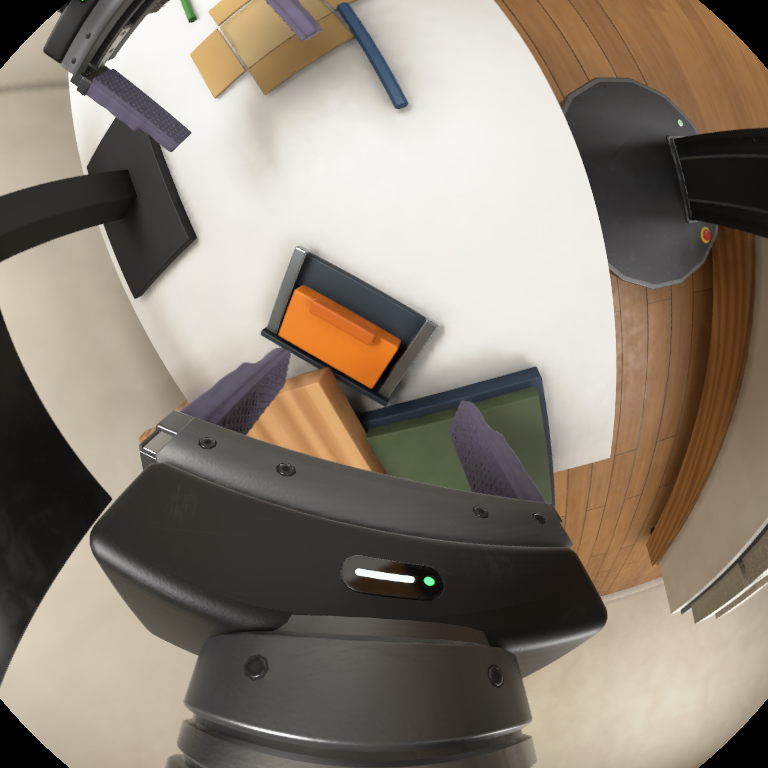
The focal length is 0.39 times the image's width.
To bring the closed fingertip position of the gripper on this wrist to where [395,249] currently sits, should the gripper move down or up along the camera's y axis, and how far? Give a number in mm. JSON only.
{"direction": "up", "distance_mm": 122}

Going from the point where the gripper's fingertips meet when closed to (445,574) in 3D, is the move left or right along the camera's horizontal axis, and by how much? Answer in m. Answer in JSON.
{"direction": "right", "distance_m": 0.019}

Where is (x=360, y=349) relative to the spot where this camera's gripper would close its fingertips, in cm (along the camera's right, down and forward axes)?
(-1.4, -3.6, 7.5)

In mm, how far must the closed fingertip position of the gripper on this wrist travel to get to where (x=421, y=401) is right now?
132

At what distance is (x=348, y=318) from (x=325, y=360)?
5.4 cm

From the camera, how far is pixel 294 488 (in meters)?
0.060

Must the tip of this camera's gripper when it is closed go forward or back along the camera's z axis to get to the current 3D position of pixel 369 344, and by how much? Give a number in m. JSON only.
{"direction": "forward", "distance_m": 0.060}

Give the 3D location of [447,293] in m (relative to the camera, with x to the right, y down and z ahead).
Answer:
(0.056, -0.080, 0.253)

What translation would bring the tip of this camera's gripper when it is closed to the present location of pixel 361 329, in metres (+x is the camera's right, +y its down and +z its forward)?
(-0.012, -0.050, 0.054)

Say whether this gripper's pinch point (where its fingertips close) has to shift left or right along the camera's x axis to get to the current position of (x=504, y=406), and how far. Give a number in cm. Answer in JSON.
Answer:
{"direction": "right", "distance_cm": 11.6}

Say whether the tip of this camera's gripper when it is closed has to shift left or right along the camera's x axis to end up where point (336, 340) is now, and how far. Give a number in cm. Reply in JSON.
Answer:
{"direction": "left", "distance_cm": 3.5}

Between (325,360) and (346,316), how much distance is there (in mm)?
53

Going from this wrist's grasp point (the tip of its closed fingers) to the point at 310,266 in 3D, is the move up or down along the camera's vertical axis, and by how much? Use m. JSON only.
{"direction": "up", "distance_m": 0.113}

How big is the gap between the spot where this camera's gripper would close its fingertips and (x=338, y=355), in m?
0.096

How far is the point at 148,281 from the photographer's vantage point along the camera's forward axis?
290 millimetres

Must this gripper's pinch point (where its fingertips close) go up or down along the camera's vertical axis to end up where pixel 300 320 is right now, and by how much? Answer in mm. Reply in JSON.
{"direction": "up", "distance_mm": 63}

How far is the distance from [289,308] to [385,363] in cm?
10.0

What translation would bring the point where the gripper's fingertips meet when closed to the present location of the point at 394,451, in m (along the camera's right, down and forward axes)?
(0.018, 0.066, 0.127)

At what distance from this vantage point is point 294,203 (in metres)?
0.232

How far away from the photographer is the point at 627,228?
0.494 metres
